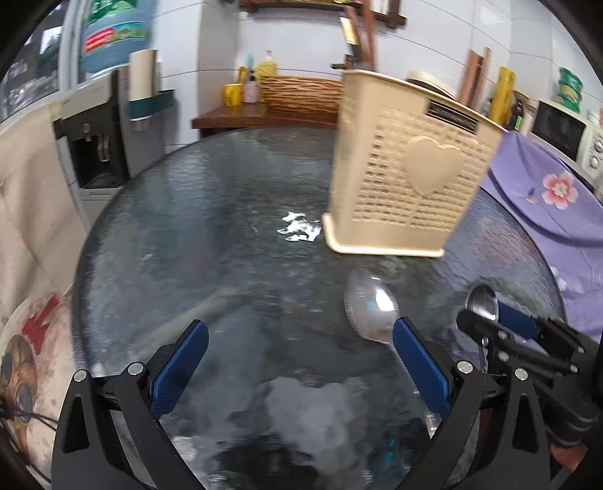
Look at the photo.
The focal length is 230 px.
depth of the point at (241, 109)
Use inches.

That's 29.8 in.

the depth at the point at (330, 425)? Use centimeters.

Maybe 10.8 cm.

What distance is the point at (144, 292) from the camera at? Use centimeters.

That's 16.0 cm.

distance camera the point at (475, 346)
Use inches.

Estimated at 5.8 in.

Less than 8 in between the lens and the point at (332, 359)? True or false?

true

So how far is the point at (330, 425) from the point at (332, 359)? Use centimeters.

4.6 cm

